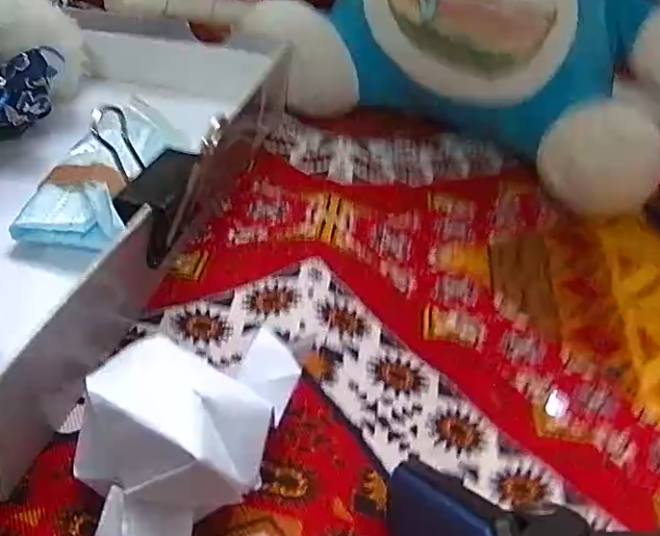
**distance the shallow white cardboard tray at pixel (x=22, y=391) and the light blue packet at pixel (x=80, y=203)
Tell me briefly.**
About 0.089 metres apart.

**Could you check if the shallow white cardboard tray at pixel (x=22, y=391) is closer to the camera than 0.26 metres? Write 1 for yes and 0 for no.**
1

**Is the patterned red cloth at pixel (x=417, y=294) less than 0.4 metres out from the lens? Write 1 for yes and 0 for no.**
1

**In terms of distance from the camera, by what margin does the spot at (x=638, y=118) exceed the light blue packet at pixel (x=80, y=203)? Tell me briefly.**
0.063 metres farther.

